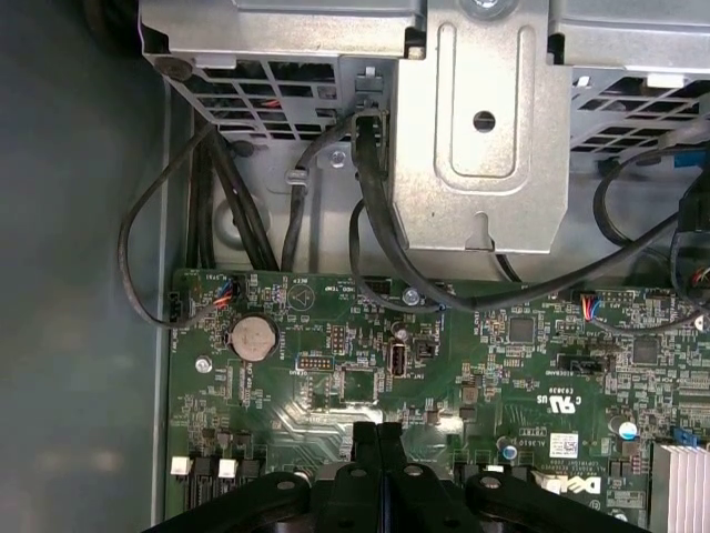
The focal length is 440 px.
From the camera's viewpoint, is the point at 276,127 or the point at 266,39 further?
the point at 276,127

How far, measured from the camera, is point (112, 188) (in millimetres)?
156

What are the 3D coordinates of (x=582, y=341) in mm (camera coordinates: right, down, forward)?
(107, 32, 202)

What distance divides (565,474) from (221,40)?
0.224 metres

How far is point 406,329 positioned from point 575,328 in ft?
0.258

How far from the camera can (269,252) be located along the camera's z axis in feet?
0.702

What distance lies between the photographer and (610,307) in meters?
0.202

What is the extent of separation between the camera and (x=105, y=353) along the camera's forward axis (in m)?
0.156

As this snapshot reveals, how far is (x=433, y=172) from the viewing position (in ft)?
0.395

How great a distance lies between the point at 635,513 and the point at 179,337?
227 mm

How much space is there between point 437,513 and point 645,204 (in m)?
0.200

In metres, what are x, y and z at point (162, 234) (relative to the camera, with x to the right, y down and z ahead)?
(-0.085, -0.016, 0.196)

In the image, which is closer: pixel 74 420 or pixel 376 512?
pixel 376 512

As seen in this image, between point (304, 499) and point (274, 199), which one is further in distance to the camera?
point (274, 199)

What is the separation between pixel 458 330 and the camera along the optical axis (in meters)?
0.203

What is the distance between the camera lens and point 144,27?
0.124m

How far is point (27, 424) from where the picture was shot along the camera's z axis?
4.70 inches
